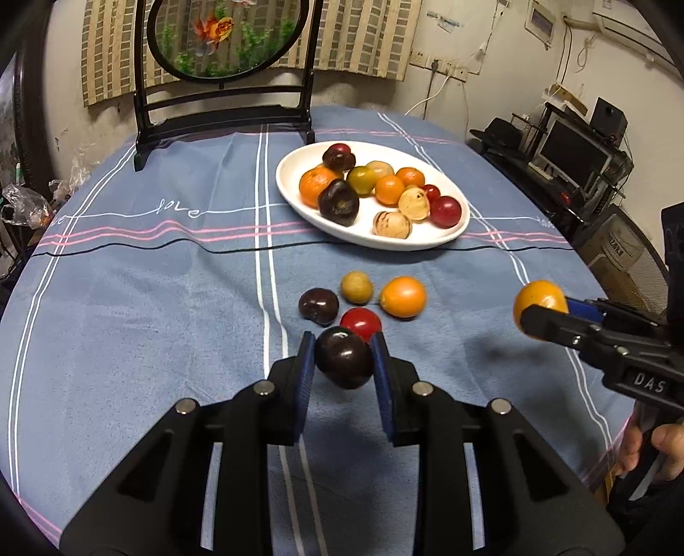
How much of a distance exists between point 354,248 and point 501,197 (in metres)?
0.34

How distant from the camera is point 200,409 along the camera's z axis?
65mm

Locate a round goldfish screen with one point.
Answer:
(222, 38)

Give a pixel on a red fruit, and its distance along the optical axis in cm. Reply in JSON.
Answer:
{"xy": [361, 322], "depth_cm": 18.8}

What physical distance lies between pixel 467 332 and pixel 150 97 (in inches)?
52.87

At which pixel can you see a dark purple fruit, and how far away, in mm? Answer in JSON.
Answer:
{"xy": [344, 357], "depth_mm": 105}

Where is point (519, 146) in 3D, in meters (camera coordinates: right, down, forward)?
(0.950, -0.666, 1.045)

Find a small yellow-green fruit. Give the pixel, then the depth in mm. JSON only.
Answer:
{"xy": [357, 288], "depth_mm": 219}

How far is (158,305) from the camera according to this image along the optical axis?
0.19m

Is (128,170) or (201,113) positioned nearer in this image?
(128,170)

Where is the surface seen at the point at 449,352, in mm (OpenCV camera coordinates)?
(92, 69, 204)

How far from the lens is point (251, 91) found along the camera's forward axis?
0.39 meters

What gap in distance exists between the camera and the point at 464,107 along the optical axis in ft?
3.58

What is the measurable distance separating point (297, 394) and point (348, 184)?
0.758 feet

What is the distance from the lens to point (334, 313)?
20.6 centimetres

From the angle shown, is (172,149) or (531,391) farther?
(172,149)

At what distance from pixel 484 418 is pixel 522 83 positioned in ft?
5.89

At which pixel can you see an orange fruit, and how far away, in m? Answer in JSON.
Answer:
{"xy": [403, 297], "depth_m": 0.209}

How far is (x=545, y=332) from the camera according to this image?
11.3 cm

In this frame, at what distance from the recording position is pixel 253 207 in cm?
29.7

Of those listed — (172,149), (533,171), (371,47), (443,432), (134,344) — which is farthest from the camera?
(533,171)

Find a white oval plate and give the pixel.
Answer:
(295,198)

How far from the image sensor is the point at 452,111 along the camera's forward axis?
1101 millimetres
